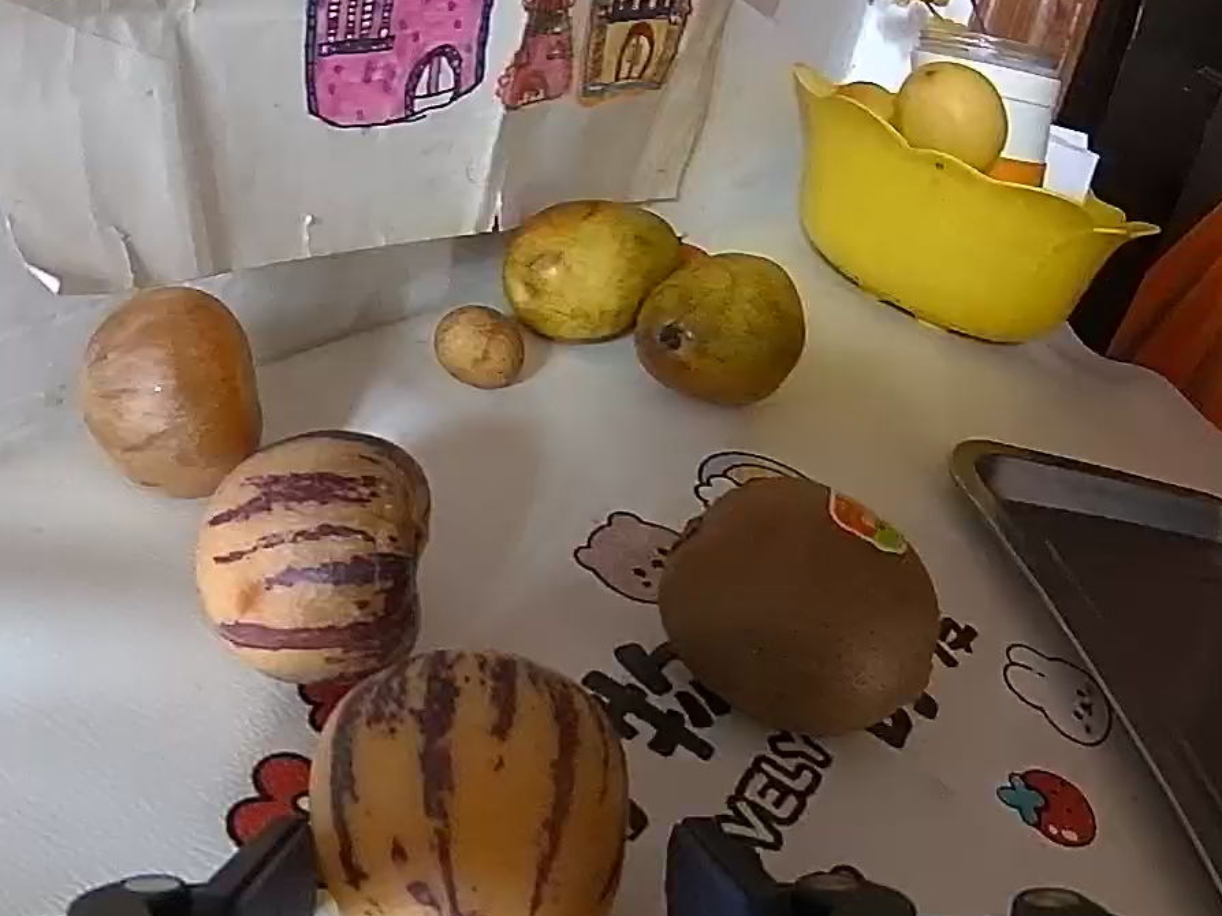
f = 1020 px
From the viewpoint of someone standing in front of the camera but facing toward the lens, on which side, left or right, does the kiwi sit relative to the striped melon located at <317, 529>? left
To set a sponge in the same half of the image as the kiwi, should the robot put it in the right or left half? right
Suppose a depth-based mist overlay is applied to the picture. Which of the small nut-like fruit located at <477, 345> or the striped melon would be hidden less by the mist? the striped melon
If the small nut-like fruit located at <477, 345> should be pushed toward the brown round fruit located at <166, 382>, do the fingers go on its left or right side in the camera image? right
